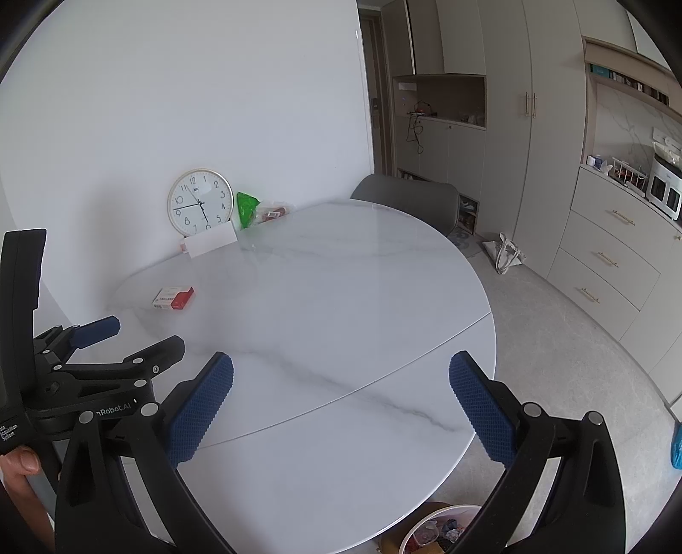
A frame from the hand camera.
> Point to the green wrapper.
column 247, row 210
> Which object lies further away from the lens, the spot at pixel column 335, row 172 or the round wall clock? Answer in a sentence.
Of the spot at pixel column 335, row 172 and the round wall clock, the more remote from the camera is the spot at pixel column 335, row 172.
> How far is it from the spot at pixel column 279, row 214 over to the spot at pixel column 200, row 298? Answer in a sentence.
The spot at pixel column 279, row 214 and the spot at pixel column 200, row 298 are 48.8 cm apart.
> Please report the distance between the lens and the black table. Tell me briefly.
I don't see any black table in this image.
